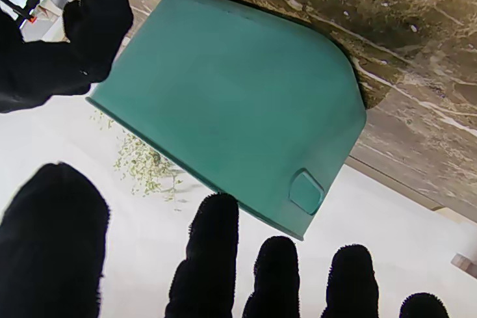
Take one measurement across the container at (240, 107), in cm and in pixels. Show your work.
Real size ≈ 14.4 cm
Edge pixels: (191, 174), (289, 20)
Apparent size = √((289 − 191)² + (174 − 20)²) = 183 px
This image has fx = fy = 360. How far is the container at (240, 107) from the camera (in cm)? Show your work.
Distance = focal length × real size / apparent size = 360 × 14.4 / 183 = 28.3 cm
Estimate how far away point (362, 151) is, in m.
0.49
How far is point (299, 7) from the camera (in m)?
0.26
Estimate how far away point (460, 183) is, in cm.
38.9
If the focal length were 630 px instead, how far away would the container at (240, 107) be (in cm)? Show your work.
Distance = focal length × real size / apparent size = 630 × 14.4 / 183 = 49.6 cm
